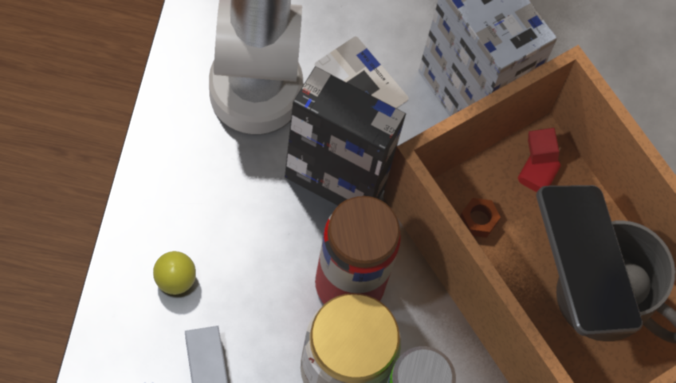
i need the depth for the point at (655, 10)
(in feet) Roughly is fine. Answer in JSON.
=> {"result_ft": 5}
I'd like the distance from the camera to the ball at (174, 272). (in feet) Roughly is fine. Answer in JSON.
=> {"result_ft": 4}
distance from camera to the charger at (538, 174)? (in feet) Roughly is fine. Answer in JSON.
=> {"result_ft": 5}
Can you tell how far the jar at (351, 341) is from the camera? (in feet) Roughly is fine. Answer in JSON.
=> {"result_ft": 4}
